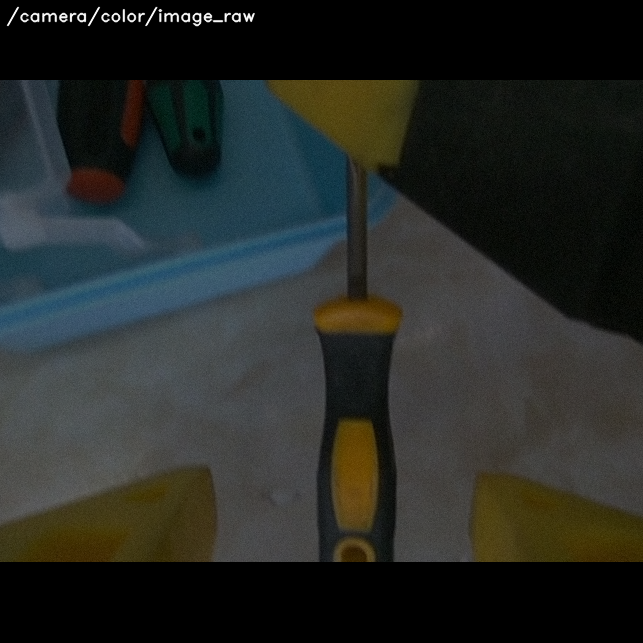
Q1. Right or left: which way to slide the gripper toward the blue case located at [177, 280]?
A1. left

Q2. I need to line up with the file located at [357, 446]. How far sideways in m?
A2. right: 0.002

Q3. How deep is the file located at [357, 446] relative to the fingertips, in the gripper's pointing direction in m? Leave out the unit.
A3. 0.010

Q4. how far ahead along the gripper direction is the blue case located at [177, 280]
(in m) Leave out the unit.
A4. 0.074

